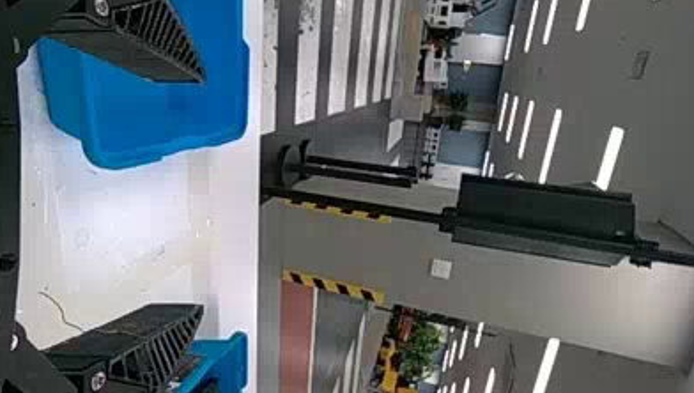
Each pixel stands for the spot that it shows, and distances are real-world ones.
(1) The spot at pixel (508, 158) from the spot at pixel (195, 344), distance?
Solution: 353.5 inches
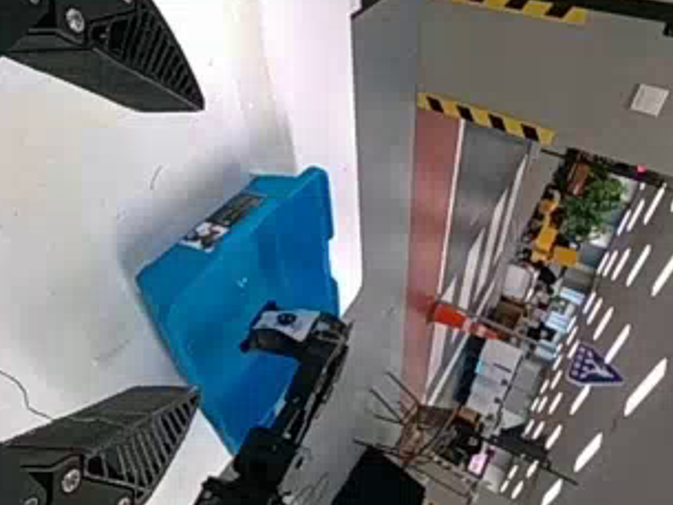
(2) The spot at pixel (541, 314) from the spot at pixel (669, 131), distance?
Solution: 317.5 inches
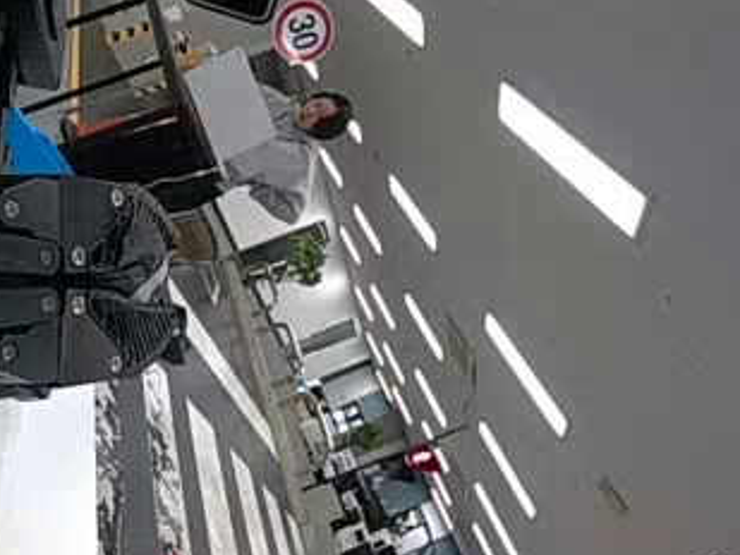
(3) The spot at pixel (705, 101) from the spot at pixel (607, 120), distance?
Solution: 22.6 inches
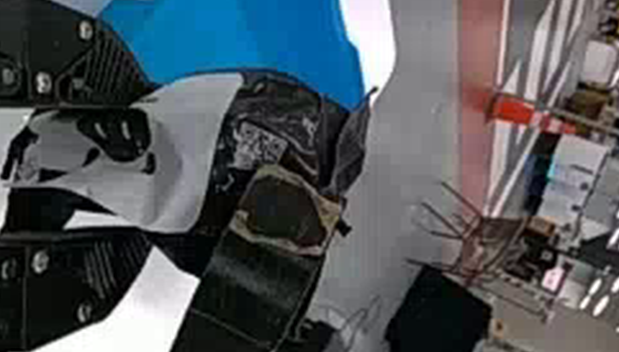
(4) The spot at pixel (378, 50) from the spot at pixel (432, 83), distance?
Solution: 111.4 inches
